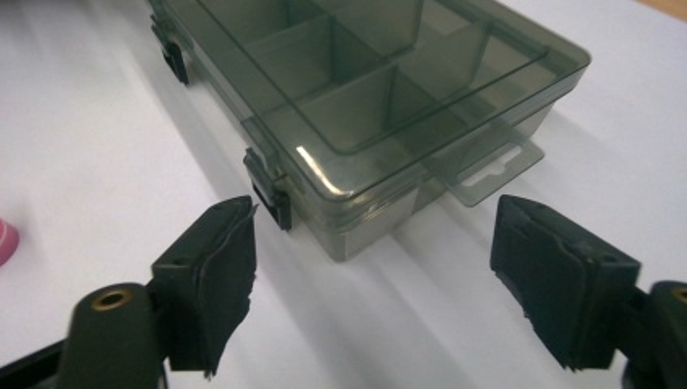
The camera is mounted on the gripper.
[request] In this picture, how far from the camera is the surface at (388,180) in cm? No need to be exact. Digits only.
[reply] 11
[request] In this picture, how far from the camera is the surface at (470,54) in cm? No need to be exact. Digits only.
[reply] 17
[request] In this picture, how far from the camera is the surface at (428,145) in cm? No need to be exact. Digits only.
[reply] 12
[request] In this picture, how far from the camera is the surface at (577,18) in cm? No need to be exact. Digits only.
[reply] 24
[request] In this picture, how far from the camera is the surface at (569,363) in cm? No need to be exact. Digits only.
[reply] 7
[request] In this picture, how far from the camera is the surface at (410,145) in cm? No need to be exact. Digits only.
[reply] 12
